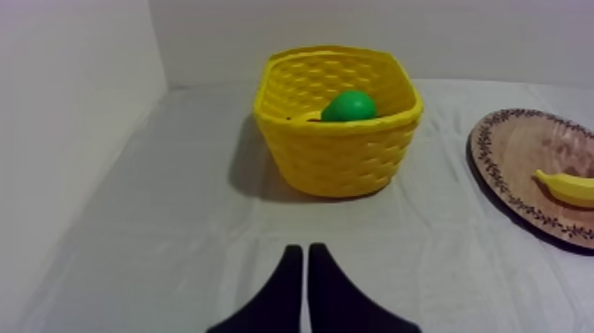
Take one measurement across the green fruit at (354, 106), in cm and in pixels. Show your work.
Actual size ≈ 6.9 cm
Opposite edges: (326, 106), (376, 106)
Size in the image = 376 - 326 = 50 px
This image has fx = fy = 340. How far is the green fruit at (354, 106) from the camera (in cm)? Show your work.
Distance = focal length · actual size / size in the image = 340 · 6.9 / 50 = 46.9 cm
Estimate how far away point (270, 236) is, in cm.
36.2
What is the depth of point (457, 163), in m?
0.418
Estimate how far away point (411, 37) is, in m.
0.610
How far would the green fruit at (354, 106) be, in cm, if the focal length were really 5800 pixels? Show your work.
Distance = focal length · actual size / size in the image = 5800 · 6.9 / 50 = 800.4 cm
